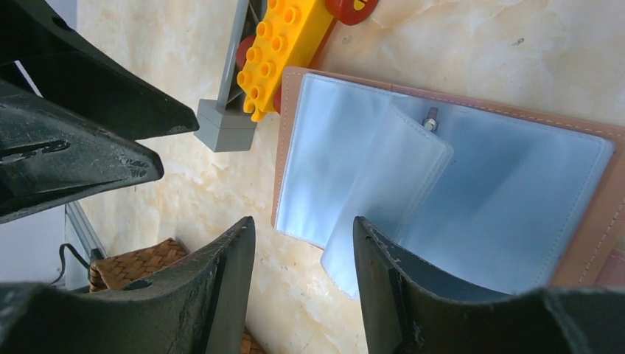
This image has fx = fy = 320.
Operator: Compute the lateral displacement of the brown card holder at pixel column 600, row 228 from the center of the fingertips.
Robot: It comes to 4.2 inches right.
